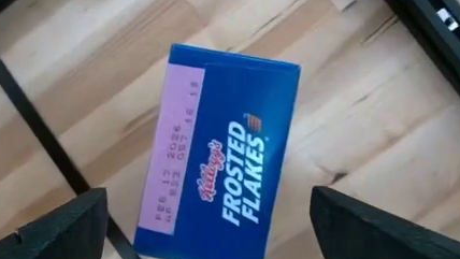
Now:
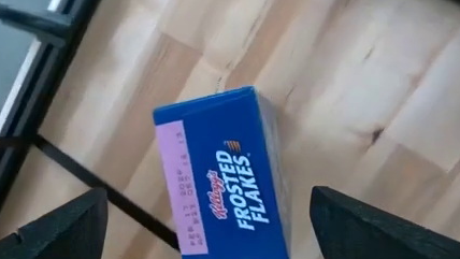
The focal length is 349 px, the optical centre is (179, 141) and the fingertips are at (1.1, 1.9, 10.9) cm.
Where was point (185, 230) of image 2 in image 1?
[155, 199]
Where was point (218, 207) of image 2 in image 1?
[207, 186]
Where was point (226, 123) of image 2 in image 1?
[255, 93]
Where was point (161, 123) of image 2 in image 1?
[177, 63]
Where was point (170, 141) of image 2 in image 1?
[180, 88]
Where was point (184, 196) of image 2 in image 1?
[171, 158]
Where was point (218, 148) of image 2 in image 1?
[234, 119]
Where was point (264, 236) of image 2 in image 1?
[246, 237]
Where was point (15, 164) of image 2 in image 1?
out of view
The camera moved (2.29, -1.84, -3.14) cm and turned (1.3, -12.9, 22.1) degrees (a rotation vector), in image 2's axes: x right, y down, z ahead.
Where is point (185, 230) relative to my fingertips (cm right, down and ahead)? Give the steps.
In image 1: (155, 199)
Lens distortion: small
Corrected for the turn = (155, 199) rotated by (-1.3, 12.9, -22.1) degrees = (258, 198)
Shift in x = 258 - 185 = 73 px
Pixels from centre = 258 - 179 = 79 px
Depth = (focal length · move right - pixels from centre · move ahead) / shift = (349 · 2.29 - 79 · (-3.14)) / 73 = (799.21 - (-248.06)) / 73 = 1047.27 / 73 = 14.3 cm
Right of the camera = (x - centre x) · depth / focal length = (185 - 179) · 14.3 / 349 = 0.2 cm
Down from the camera = (y - centre y) · depth / focal length = (230 - 141) · 14.3 / 349 = 3.6 cm
From the fingertips = (right, down, depth) - fingertips = (0.2, 3.6, 14.3) - (1.1, 1.9, 10.9) = (-0.9, 1.7, 3.4) cm
Would closing now pinch that exact spot? no
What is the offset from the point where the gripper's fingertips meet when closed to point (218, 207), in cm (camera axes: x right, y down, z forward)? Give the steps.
In image 1: (207, 186)
Lens distortion: small
Corrected for the turn = (207, 186) rotated by (-1.3, 12.9, -22.1) degrees = (305, 166)
Shift in x = 305 - 218 = 87 px
Pixels from centre = 305 - 179 = 126 px
Depth = (focal length · move right - pixels from centre · move ahead) / shift = (349 · 2.29 - 126 · (-3.14)) / 87 = (799.21 - (-395.64)) / 87 = 1194.85 / 87 = 13.7 cm
Right of the camera = (x - centre x) · depth / focal length = (218 - 179) · 13.7 / 349 = 1.5 cm
Down from the camera = (y - centre y) · depth / focal length = (207 - 141) · 13.7 / 349 = 2.6 cm
From the fingertips = (right, down, depth) - fingertips = (1.5, 2.6, 13.7) - (1.1, 1.9, 10.9) = (0.4, 0.7, 2.8) cm
Would closing now pinch that exact spot? no
